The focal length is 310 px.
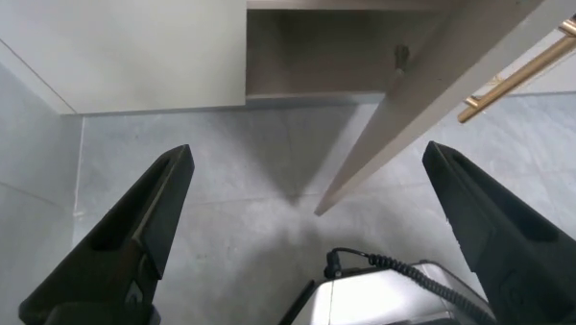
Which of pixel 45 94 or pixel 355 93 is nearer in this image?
pixel 45 94

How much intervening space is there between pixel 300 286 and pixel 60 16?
0.725 m

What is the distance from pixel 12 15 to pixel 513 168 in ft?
4.165

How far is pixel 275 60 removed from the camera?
850mm

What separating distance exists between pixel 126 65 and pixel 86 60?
66 millimetres

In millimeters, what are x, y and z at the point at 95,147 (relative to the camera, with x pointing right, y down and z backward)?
(-516, -40, -829)

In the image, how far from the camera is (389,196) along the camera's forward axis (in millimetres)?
897

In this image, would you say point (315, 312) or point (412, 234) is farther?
point (412, 234)

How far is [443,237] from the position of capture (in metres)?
0.877

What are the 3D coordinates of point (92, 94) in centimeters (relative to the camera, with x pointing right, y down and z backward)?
(-42.7, -14.8, -67.6)

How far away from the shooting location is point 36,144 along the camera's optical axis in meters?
0.638

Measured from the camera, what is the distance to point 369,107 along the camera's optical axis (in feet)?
3.263

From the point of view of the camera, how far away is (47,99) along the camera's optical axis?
669 millimetres

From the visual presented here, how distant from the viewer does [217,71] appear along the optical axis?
660mm

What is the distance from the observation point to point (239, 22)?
21.26 inches

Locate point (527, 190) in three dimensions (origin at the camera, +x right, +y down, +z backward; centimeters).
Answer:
(74.7, 8.8, -96.0)

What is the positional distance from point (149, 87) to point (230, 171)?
29.9 cm

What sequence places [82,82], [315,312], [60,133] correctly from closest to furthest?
1. [315,312]
2. [82,82]
3. [60,133]

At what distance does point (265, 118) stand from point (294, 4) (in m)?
0.442

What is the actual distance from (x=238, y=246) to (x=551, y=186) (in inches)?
38.99

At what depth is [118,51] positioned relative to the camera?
56.5 centimetres

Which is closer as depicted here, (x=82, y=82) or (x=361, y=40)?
(x=82, y=82)

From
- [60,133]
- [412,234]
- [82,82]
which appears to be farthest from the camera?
[412,234]
